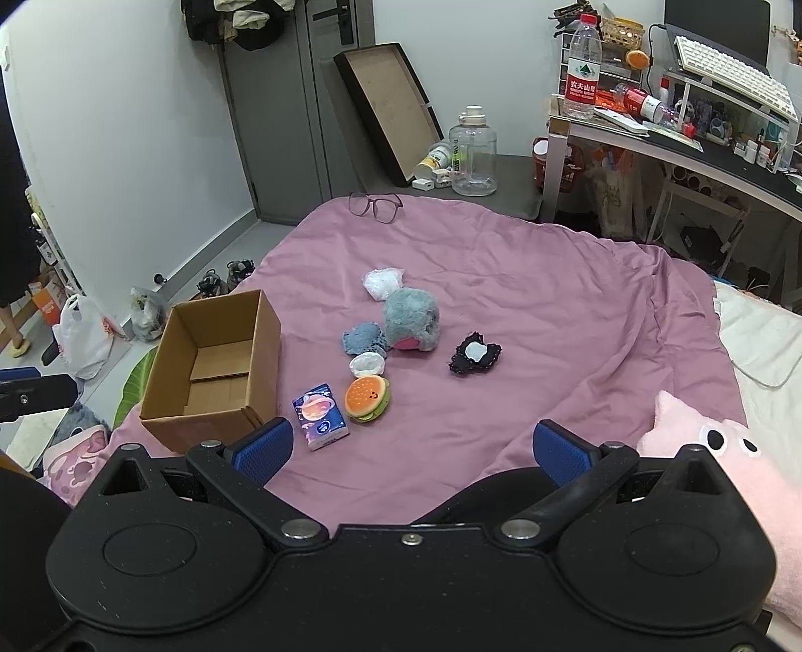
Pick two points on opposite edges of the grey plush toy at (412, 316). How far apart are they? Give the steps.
Actual size ≈ 8.0 cm
Edges: (412, 288), (412, 349)
Size in pixels = 349 - 288 = 61 px
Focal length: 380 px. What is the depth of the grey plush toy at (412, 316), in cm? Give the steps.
Depth = focal length × actual size / size in pixels = 380 × 8.0 / 61 = 49.8 cm
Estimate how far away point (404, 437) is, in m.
0.431
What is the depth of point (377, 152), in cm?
95.0
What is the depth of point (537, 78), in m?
0.913
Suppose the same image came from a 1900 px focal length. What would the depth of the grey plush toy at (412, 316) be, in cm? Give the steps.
Depth = focal length × actual size / size in pixels = 1900 × 8.0 / 61 = 249.2 cm
